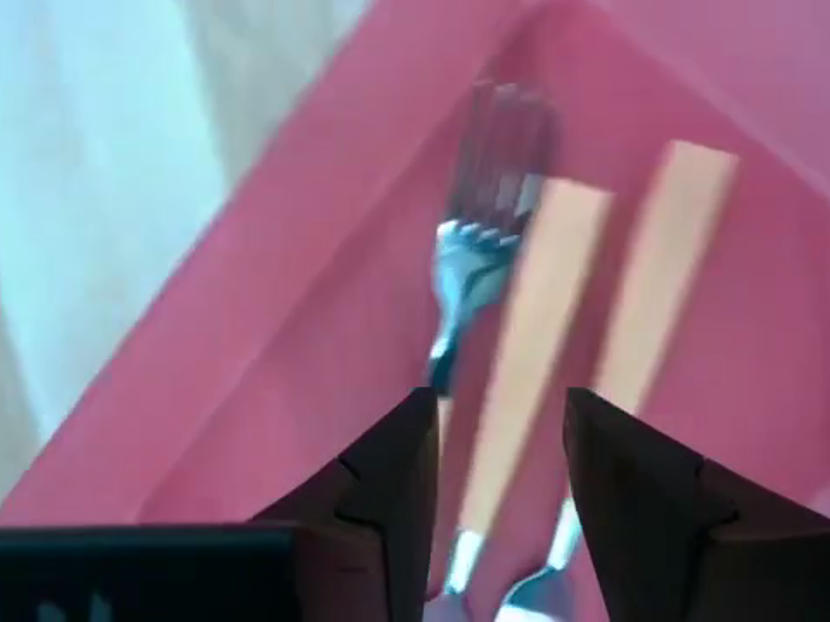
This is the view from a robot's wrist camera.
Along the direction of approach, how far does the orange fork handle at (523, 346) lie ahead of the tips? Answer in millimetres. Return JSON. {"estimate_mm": 58}
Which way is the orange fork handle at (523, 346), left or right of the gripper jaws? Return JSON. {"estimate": "right"}
